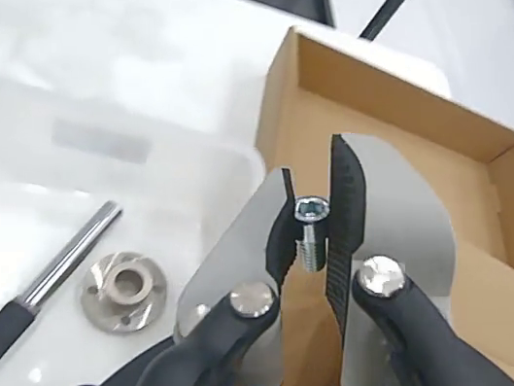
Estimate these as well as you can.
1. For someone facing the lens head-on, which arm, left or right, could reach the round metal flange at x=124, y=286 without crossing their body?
right
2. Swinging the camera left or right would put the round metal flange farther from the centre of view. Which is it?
right
